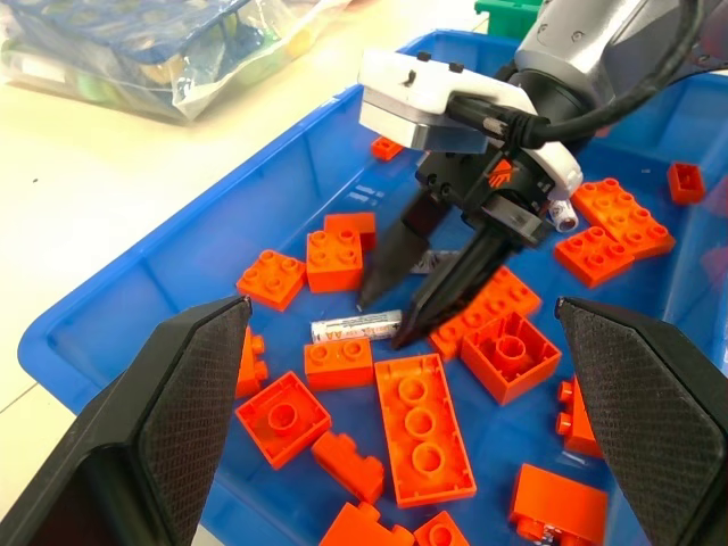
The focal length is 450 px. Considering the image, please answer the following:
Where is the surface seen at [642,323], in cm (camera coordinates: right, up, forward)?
(4.7, -0.8, 7.6)

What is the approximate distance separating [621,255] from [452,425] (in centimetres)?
13.3

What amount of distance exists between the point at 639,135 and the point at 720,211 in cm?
9.9

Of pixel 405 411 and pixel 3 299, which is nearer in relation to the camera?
pixel 405 411

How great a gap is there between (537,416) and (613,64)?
148 millimetres

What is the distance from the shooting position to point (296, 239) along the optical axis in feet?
0.904

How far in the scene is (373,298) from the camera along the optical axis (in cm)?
23.3

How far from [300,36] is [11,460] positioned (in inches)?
16.86

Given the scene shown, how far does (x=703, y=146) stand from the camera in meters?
0.283

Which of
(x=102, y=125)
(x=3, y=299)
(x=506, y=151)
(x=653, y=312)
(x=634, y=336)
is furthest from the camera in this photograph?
(x=102, y=125)

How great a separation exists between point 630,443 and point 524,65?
17.5 cm

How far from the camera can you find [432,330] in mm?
211

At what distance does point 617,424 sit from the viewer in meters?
0.079

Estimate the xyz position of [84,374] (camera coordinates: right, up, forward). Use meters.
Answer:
(-0.097, -0.034, 0.152)

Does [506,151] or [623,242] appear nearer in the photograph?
[506,151]

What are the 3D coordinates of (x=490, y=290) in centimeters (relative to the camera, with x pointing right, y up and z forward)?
(6.1, -0.7, 21.8)

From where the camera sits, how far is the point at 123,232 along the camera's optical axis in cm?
30.3

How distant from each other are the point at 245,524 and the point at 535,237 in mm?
144

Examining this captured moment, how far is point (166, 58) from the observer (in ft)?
1.123

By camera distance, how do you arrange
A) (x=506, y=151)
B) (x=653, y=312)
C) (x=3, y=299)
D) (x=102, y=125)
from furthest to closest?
(x=102, y=125) → (x=3, y=299) → (x=653, y=312) → (x=506, y=151)

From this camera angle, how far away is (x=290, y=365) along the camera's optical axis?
215 millimetres

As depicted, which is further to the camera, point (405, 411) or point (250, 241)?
point (250, 241)

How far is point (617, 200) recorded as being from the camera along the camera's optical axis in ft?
0.851
